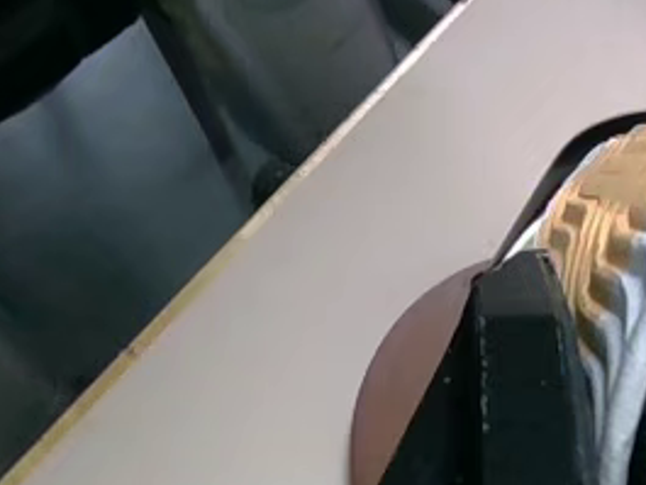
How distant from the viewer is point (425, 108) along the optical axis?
28.3 centimetres

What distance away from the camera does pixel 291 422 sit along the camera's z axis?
10.23 inches

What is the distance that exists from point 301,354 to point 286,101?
9.73 inches

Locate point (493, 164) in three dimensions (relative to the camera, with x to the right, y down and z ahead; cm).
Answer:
(5.0, -2.3, 27.9)

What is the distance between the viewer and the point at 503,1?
0.964 ft

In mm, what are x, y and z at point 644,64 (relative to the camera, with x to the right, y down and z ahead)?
(100, -55, 288)

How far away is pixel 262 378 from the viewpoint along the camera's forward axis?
0.862 feet

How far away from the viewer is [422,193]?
27.6 centimetres

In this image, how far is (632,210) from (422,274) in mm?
191

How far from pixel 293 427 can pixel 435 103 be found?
0.330 feet

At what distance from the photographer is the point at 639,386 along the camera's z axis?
0.066 metres

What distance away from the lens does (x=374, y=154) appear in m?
0.279

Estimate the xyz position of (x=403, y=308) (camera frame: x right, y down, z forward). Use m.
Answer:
(0.023, 0.018, 0.268)

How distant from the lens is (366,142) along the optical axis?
11.02 inches

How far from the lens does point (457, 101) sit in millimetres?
284
